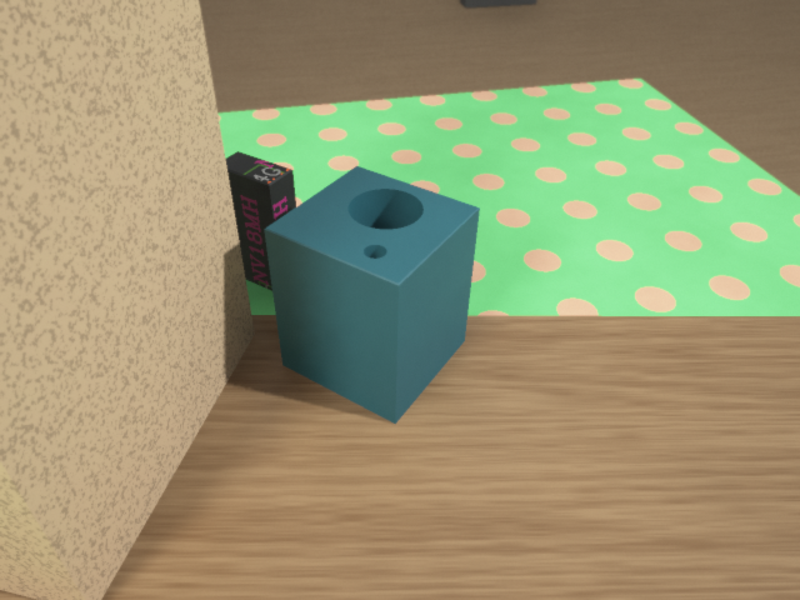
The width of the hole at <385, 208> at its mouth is 30 mm.
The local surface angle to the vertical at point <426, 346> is 0 deg.
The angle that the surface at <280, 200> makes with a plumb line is 0 deg.
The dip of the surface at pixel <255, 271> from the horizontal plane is 90 deg.
